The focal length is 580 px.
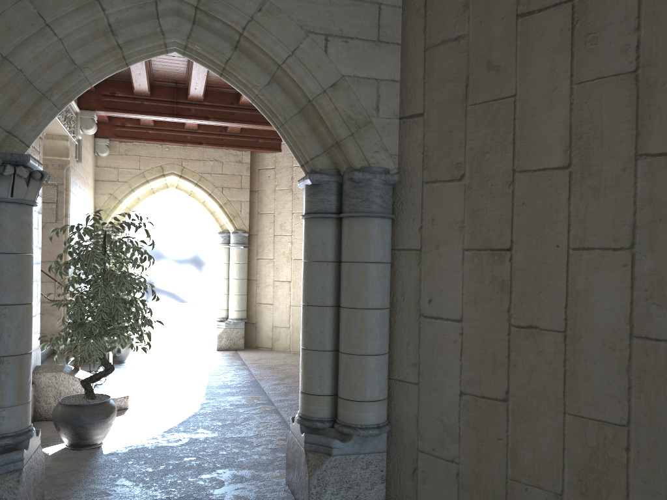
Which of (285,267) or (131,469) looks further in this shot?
(285,267)

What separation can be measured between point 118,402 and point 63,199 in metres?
2.36

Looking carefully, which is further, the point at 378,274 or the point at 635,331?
the point at 378,274

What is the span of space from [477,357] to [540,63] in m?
1.32

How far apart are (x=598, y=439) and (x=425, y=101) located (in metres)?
1.75

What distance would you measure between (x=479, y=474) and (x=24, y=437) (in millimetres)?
2106

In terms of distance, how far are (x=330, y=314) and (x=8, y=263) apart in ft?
4.99

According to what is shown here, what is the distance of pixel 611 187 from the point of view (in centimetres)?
225

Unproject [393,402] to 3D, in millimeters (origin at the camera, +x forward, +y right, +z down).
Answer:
(3037, 314, 659)

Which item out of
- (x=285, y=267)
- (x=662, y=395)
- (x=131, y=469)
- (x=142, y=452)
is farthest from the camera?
(x=285, y=267)

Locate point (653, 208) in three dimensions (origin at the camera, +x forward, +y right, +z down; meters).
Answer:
(2.14, 1.19, -0.26)

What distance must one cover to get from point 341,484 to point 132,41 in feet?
7.75

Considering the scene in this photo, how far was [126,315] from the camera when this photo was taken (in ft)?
12.7

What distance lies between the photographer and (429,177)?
288cm

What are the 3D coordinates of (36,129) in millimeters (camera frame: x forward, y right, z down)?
(2662, -1369, -682)

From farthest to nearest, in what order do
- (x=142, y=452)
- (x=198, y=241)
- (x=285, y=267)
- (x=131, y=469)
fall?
(x=198, y=241), (x=285, y=267), (x=142, y=452), (x=131, y=469)

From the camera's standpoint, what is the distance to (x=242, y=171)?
8.48 m

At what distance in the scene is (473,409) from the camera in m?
2.69

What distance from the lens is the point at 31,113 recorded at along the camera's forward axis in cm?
261

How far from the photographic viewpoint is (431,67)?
9.42 feet

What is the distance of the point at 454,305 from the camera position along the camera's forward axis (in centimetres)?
277

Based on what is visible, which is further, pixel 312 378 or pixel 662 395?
pixel 312 378

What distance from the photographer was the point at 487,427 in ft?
8.64
